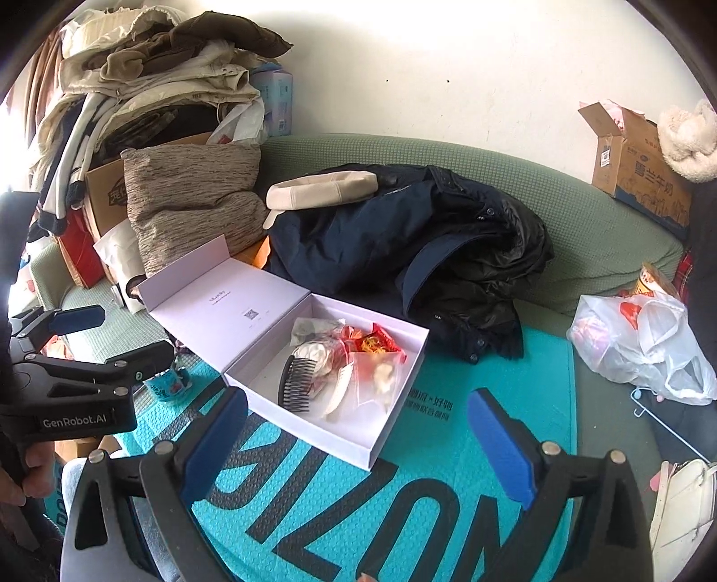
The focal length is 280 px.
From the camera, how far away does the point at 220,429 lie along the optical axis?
0.083 metres

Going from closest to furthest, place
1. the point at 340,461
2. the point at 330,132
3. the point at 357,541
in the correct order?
the point at 357,541
the point at 340,461
the point at 330,132

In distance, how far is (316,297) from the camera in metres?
0.497

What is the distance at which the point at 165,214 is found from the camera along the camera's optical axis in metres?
0.438

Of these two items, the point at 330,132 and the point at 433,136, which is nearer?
the point at 433,136

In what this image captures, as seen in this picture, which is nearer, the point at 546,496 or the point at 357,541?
the point at 546,496

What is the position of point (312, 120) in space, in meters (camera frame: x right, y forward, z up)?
(-0.149, 0.755, 0.633)

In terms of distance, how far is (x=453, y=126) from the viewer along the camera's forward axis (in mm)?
605

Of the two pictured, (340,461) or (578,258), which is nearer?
(340,461)

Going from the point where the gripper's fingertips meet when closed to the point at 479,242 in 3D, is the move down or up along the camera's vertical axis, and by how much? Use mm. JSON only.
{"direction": "up", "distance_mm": 148}

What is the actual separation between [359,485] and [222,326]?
12.22 inches

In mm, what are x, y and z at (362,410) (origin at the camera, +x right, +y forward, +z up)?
(8, 363, -141)

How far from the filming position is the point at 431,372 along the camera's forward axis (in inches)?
16.85

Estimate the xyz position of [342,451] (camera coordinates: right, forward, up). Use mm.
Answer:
(-17, 294, -167)

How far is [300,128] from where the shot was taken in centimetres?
78.7

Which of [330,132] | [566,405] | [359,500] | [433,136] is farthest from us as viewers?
[330,132]

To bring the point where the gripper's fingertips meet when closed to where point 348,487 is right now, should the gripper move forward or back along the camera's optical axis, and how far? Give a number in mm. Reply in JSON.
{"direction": "forward", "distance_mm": 151}

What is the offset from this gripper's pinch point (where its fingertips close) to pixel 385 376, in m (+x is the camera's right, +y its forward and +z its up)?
(0.040, 0.251, -0.059)

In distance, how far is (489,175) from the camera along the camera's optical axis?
519 mm

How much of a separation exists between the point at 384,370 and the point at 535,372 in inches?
11.05

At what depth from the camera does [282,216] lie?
0.481 m

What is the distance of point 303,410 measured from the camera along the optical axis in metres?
0.356

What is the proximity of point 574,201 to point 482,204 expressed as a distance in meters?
0.312

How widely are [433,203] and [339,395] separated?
0.320 meters

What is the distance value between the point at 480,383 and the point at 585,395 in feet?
0.764

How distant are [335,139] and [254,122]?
24.2 cm

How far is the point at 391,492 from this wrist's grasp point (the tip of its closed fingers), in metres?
0.237
